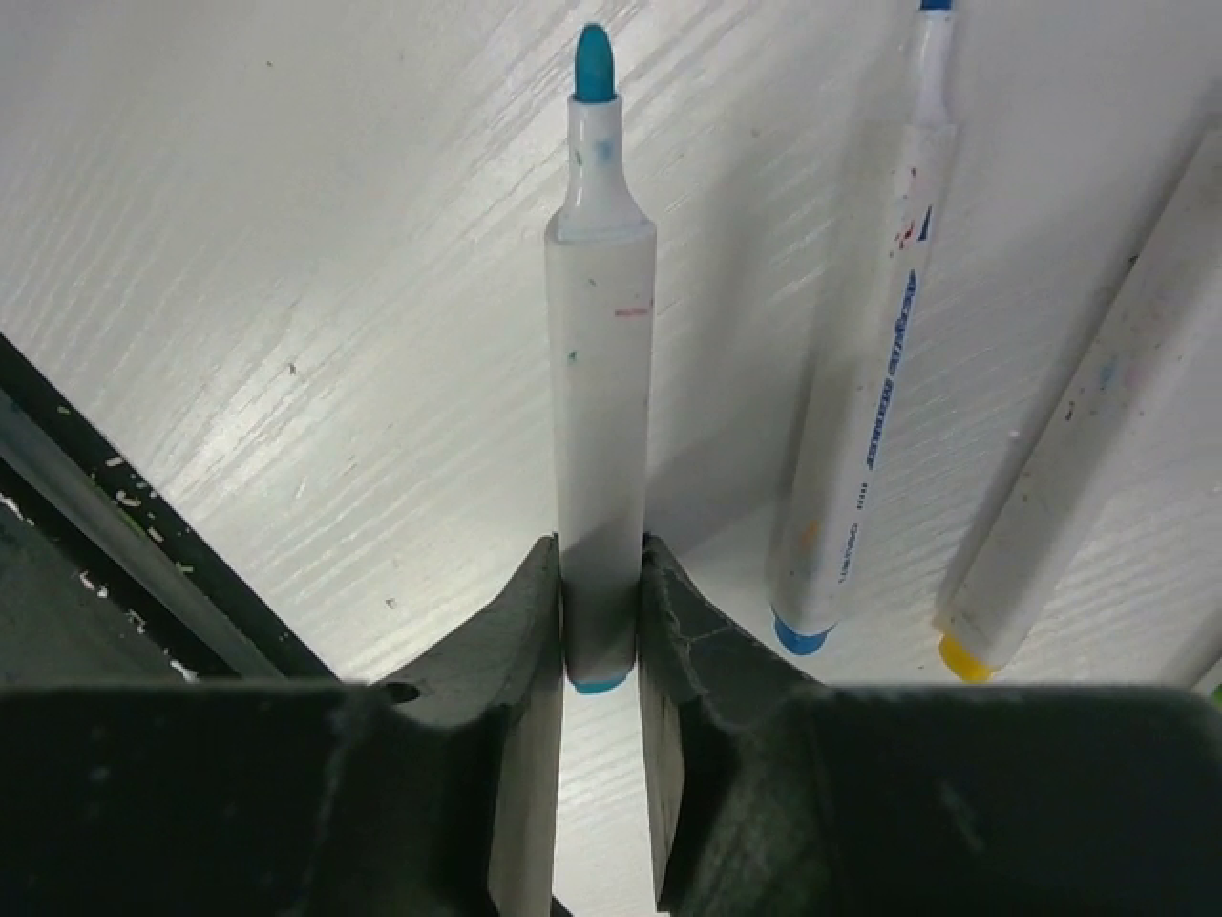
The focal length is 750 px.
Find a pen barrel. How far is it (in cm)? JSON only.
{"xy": [600, 281], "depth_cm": 9.3}
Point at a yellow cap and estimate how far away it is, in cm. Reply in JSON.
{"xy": [961, 658], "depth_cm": 13.4}
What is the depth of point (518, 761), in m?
0.06
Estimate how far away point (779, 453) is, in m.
0.14
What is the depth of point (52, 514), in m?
0.20
